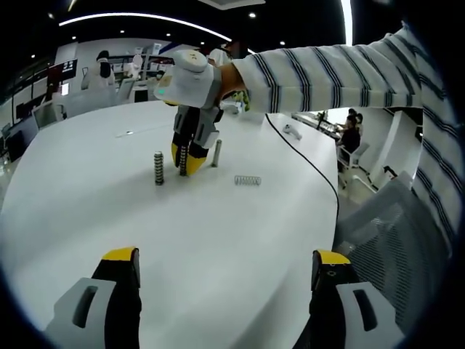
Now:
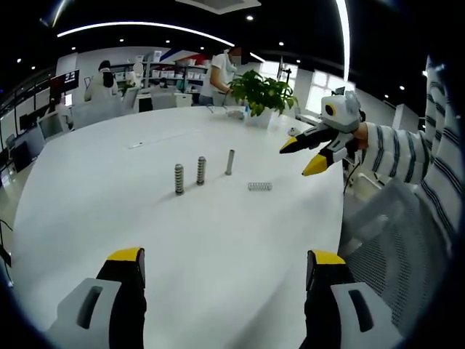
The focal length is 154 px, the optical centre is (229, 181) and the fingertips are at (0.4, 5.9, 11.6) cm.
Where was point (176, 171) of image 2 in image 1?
[156, 158]
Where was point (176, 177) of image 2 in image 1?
[156, 166]
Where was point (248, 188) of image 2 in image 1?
[234, 182]
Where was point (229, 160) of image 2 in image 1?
[215, 151]
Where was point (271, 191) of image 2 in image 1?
[260, 186]
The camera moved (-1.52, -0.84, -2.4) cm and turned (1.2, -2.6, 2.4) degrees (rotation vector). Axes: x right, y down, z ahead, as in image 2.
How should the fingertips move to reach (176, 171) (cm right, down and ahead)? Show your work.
Same point in image 1: (156, 158)
Lens distortion: too large to triangulate
Estimated depth ≈ 24.2 cm
Right of the camera ≈ -8.6 cm
Down from the camera ≈ -1.6 cm
Offset = (right, down, depth) - fingertips = (-8.6, -1.6, 24.2) - (0.4, 5.9, 11.6) = (-9.0, -7.5, 12.6) cm
Between the fingers? no
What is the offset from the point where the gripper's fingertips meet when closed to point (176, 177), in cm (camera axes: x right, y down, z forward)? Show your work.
Same point in image 1: (156, 166)
Lens distortion: too large to triangulate
Estimated depth ≈ 24.9 cm
Right of the camera ≈ -8.8 cm
Down from the camera ≈ -0.6 cm
Offset = (right, down, depth) - fingertips = (-8.8, -0.6, 24.9) - (0.4, 5.9, 11.6) = (-9.2, -6.5, 13.3) cm
Between the fingers? no
